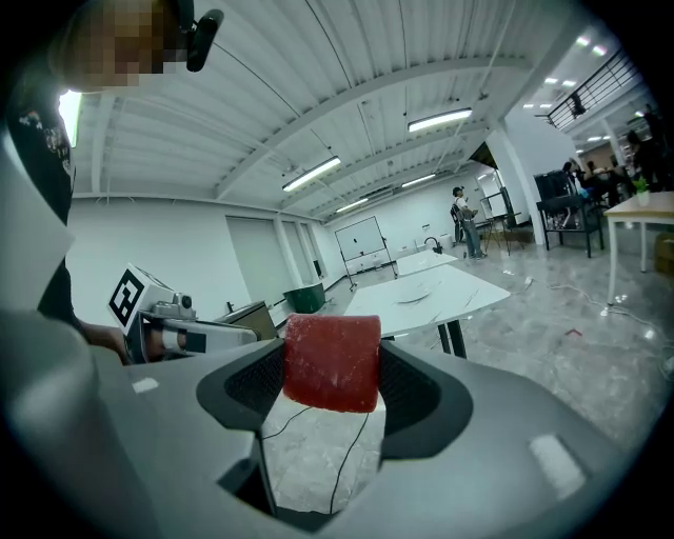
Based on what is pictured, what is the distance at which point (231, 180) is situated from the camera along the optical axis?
209.6 cm

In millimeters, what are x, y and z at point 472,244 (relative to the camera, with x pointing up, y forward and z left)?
(485, 2981, -3161)

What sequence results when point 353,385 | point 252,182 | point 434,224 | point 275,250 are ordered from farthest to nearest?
point 434,224 → point 275,250 → point 252,182 → point 353,385

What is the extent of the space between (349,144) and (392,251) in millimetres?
3727

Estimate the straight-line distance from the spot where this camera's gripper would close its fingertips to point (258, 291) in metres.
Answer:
3.470

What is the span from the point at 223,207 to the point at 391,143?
3640mm

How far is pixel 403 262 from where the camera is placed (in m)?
2.741

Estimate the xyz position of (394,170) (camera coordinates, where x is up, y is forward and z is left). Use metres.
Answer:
(2.820, 4.108, -1.746)

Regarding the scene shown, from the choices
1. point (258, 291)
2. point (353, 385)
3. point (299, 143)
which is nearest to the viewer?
point (353, 385)

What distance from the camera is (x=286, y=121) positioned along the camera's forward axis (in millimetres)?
1588

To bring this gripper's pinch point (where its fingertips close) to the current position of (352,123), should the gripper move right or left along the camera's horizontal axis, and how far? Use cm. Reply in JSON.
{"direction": "right", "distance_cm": 27.3}

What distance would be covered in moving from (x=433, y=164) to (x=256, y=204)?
16.825ft

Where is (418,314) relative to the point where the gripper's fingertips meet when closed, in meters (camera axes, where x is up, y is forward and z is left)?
(-0.135, 0.454, -0.331)

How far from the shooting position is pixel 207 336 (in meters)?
0.116

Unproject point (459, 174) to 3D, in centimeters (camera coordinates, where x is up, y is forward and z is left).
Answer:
(312.6, 415.5, -424.9)

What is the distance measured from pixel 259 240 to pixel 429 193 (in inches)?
211.32

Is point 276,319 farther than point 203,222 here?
Yes

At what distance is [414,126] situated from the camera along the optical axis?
1.840 metres

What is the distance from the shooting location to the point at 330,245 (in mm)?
5618

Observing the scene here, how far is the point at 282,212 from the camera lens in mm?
4411

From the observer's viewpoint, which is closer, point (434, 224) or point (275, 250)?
point (275, 250)

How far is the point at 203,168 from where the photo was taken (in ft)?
5.634

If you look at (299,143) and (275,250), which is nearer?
(299,143)

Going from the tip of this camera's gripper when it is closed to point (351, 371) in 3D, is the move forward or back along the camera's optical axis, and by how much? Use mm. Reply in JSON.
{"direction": "back", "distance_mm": 27}

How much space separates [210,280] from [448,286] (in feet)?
9.478

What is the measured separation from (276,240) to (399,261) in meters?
3.133

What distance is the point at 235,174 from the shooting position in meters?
2.044
